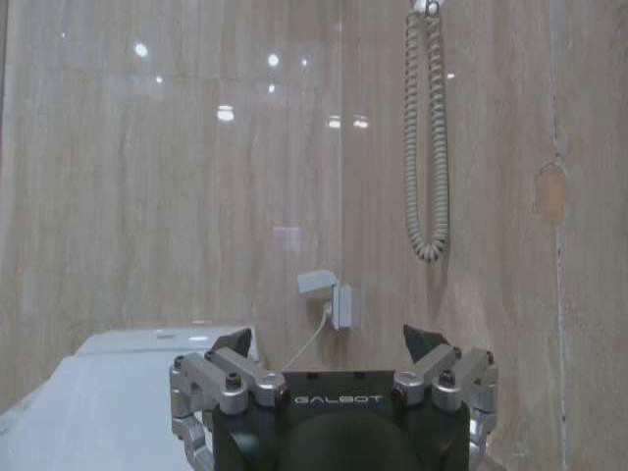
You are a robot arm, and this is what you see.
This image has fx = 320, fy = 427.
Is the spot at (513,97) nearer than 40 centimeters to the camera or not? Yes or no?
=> Yes
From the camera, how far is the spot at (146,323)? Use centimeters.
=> 91.6 centimeters
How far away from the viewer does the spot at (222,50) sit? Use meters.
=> 1.017 meters
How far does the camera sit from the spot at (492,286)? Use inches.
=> 12.1 inches
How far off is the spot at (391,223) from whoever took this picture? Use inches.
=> 23.2 inches
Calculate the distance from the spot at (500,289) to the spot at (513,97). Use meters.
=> 0.132 meters
